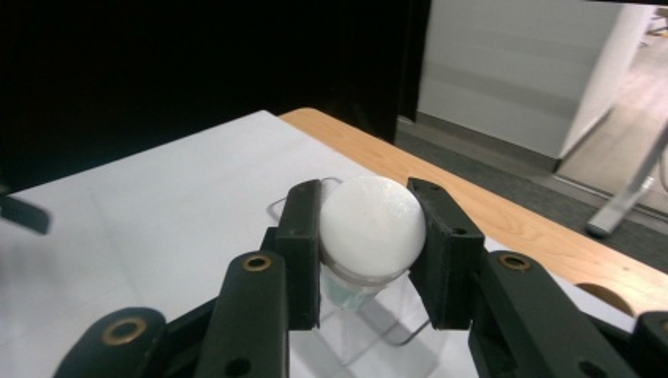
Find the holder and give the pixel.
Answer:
(371, 334)

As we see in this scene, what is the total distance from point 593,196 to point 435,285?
1.72m

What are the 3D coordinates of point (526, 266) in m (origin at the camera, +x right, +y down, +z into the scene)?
(0.038, 0.016, 0.067)

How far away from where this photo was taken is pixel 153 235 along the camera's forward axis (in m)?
0.37

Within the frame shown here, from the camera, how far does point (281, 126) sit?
573 millimetres

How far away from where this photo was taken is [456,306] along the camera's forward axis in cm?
7.8

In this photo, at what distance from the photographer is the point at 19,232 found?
15.03 inches

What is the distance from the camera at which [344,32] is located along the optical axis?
135.6cm

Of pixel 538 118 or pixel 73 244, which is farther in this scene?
pixel 538 118

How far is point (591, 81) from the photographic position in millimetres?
1312

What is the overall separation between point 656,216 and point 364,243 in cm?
172.3

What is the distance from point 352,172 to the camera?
46.0 centimetres

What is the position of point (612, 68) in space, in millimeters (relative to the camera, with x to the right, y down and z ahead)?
(1214, -522, 1479)

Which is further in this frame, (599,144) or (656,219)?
(599,144)

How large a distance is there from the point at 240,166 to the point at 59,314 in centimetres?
25.4

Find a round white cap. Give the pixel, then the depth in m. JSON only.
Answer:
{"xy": [372, 226], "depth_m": 0.085}

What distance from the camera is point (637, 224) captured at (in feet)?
4.15

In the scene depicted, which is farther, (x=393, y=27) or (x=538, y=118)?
(x=538, y=118)

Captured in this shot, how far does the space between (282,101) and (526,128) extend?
1112mm
